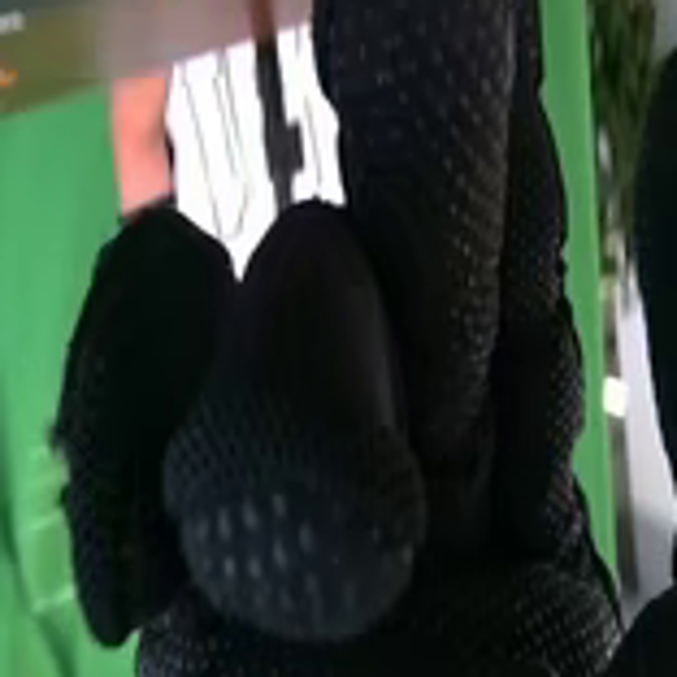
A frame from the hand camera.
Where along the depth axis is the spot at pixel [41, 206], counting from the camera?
About 1.252 m.
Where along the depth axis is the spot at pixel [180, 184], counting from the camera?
About 0.826 m.
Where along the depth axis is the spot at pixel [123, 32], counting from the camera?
About 0.348 m.
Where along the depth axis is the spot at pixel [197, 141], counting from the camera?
About 0.798 m.
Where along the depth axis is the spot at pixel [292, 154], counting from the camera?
About 0.458 m.
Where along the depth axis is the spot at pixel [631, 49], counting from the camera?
About 2.409 m.
